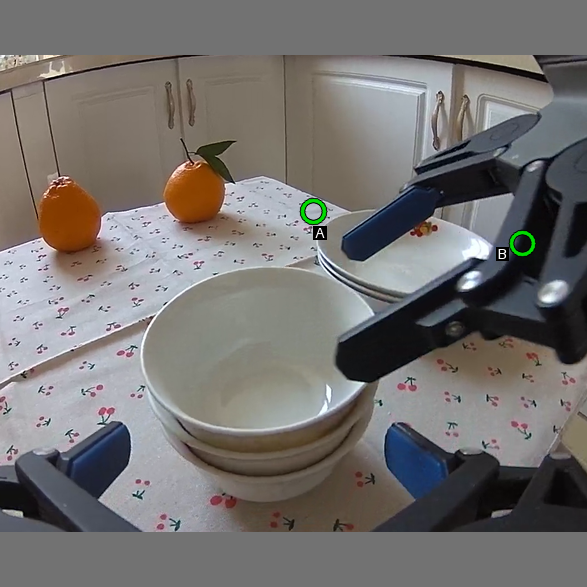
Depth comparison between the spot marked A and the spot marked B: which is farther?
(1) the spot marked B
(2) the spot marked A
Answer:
2
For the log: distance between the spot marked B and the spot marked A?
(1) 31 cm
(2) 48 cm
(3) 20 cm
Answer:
2
